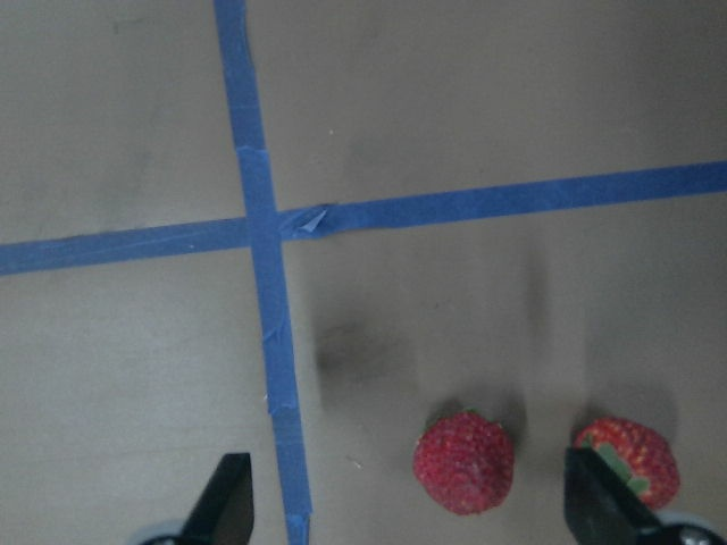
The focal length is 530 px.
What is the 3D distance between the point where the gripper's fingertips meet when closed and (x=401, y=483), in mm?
29

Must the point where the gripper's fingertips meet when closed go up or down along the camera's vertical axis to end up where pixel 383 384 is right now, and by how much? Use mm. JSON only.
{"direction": "up", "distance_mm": 20}

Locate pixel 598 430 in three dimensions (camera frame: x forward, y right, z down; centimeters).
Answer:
(16.7, 7.4, 5.0)

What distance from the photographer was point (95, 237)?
0.172 m

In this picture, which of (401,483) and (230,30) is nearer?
(230,30)

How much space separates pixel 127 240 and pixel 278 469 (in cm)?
9.3

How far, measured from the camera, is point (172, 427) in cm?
18.1

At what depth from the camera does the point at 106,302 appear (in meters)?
0.175

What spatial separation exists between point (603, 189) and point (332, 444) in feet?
0.409

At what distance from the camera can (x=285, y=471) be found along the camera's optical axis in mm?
183

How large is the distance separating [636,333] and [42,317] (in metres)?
0.199

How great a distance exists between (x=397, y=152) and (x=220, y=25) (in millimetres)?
68

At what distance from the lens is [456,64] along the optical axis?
0.545 feet

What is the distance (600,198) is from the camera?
0.564 feet

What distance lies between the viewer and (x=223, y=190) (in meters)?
0.171

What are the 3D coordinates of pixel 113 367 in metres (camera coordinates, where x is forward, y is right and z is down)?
(0.178, -0.085, 0.031)

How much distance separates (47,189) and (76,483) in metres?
0.101

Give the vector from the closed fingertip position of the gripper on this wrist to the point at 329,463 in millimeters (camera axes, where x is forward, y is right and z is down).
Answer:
(23, -24, 8)

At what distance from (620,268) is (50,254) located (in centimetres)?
18.8

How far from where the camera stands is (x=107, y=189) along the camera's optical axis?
170mm

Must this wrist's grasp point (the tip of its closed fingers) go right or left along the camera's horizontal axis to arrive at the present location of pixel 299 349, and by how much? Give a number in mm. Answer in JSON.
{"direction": "left", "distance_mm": 34}

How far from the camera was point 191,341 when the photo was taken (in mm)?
177

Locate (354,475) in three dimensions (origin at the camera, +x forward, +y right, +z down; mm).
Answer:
(184, -4, 70)
